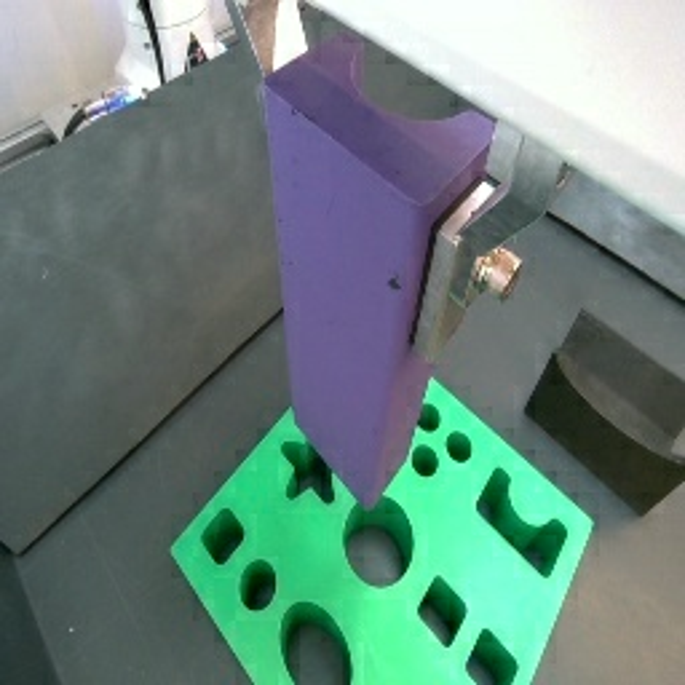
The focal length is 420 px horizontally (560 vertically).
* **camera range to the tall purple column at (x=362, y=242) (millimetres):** 129
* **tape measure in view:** No
